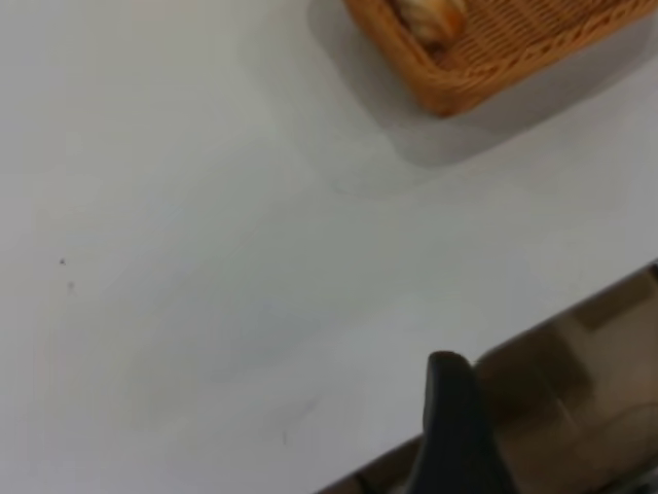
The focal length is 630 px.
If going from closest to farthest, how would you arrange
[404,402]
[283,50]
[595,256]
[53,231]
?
[404,402], [595,256], [53,231], [283,50]

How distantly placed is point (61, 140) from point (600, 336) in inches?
43.78

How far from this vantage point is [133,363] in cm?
43.6

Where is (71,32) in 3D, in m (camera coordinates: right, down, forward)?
(-0.227, -0.192, 0.548)

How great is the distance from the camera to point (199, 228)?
47.2 cm

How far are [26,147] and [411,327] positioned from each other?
33.7cm

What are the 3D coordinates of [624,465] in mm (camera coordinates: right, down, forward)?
(545, 398, 1201)

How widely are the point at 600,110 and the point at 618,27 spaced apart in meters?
0.082

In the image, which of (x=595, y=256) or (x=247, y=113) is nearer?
(x=595, y=256)

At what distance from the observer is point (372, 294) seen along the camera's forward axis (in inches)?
17.50

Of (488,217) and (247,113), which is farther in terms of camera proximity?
(247,113)

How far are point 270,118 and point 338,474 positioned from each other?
0.275 metres

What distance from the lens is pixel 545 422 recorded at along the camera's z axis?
123.2cm

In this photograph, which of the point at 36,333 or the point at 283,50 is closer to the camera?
the point at 36,333

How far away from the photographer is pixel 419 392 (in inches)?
16.43

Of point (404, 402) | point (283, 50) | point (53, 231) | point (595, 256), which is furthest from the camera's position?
point (283, 50)

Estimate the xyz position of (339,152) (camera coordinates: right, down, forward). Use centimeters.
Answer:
(0.3, -8.0, 49.0)

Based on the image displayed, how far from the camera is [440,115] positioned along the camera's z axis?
48.4cm

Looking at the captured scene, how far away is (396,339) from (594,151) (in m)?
0.209

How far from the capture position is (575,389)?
1.250 meters

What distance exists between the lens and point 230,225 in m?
0.472

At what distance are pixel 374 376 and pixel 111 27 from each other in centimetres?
37.5

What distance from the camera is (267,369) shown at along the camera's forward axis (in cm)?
42.9
